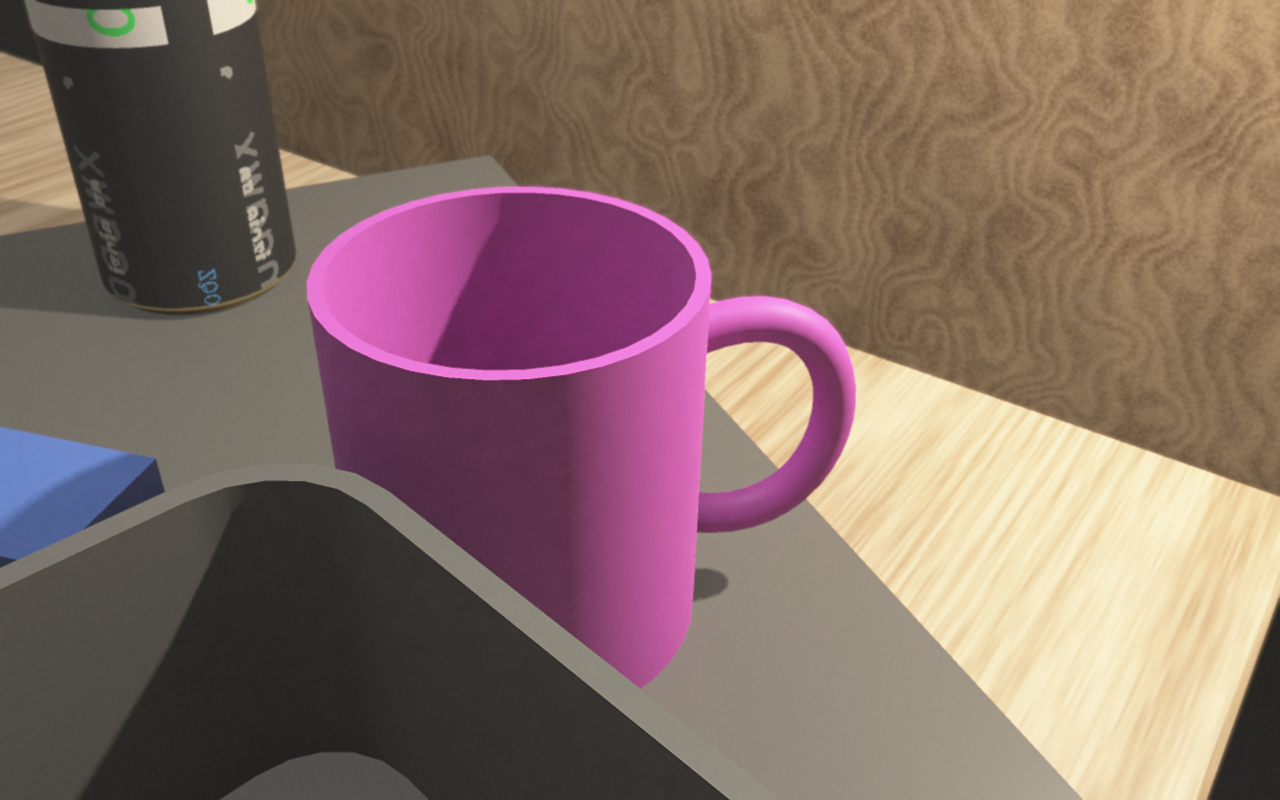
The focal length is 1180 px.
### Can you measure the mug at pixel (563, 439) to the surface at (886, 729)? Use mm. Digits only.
103

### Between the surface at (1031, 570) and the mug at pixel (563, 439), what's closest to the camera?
mug at pixel (563, 439)

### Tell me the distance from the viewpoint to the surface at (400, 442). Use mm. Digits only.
220

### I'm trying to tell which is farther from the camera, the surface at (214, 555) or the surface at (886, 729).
surface at (886, 729)

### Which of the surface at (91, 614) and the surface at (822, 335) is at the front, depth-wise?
surface at (91, 614)

